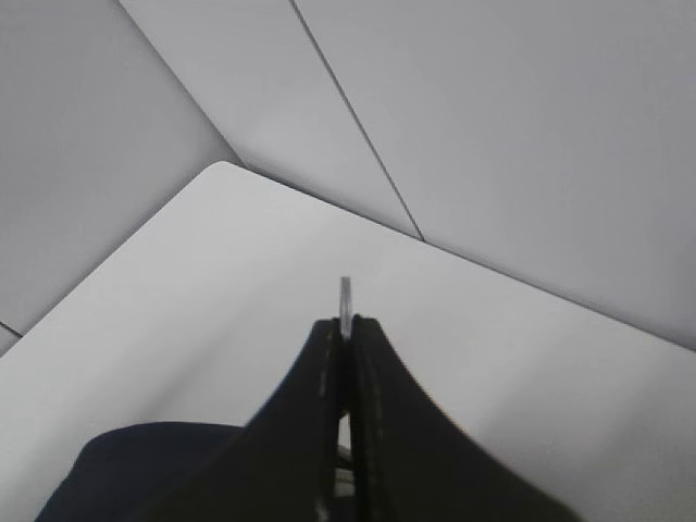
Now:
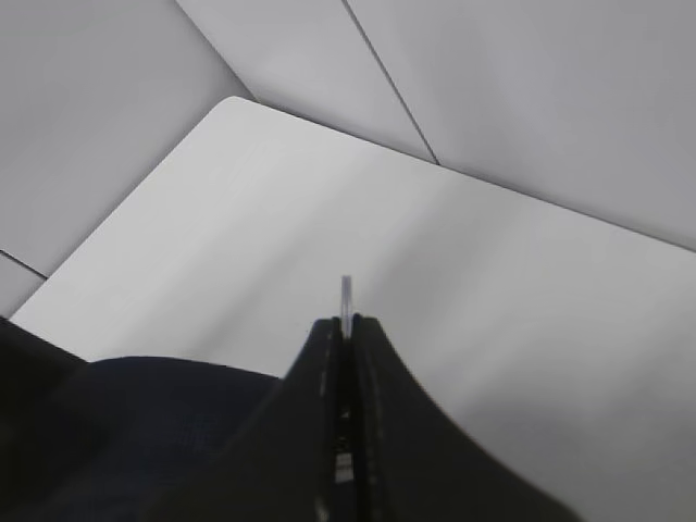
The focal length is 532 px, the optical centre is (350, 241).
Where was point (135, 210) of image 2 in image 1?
[115, 269]
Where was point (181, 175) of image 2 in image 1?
[164, 236]
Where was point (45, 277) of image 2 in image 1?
[19, 336]
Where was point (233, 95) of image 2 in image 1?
[221, 160]
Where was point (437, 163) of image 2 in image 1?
[422, 239]
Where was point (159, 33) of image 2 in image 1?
[152, 99]
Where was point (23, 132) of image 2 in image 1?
[9, 189]
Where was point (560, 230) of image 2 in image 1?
[536, 308]
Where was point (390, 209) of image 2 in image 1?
[374, 280]
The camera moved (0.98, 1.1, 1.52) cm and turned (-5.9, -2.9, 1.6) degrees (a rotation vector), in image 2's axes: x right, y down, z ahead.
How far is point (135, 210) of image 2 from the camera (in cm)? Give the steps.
In image 1: (115, 269)
Lens distortion: small
Corrected for the turn = (115, 269) rotated by (5.9, 2.9, -1.6) degrees = (147, 220)
Parallax in x = 147 − 135 = 12 px
Pixels from centre = 147 − 350 = -203 px
Depth = (focal length × move right − pixels from centre × move ahead) / parallax = (532 × 0.98 − (-203) × 1.52) / 12 = (521.36 − (-308.56)) / 12 = 829.92 / 12 = 69.2 cm
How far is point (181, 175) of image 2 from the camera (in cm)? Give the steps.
In image 1: (164, 236)
Lens distortion: small
Corrected for the turn = (164, 236) rotated by (5.9, 2.9, -1.6) degrees = (192, 186)
Parallax in x = 192 − 181 = 11 px
Pixels from centre = 192 − 350 = -158 px
Depth = (focal length × move right − pixels from centre × move ahead) / parallax = (532 × 0.98 − (-158) × 1.52) / 11 = (521.36 − (-240.16)) / 11 = 761.52 / 11 = 69.2 cm
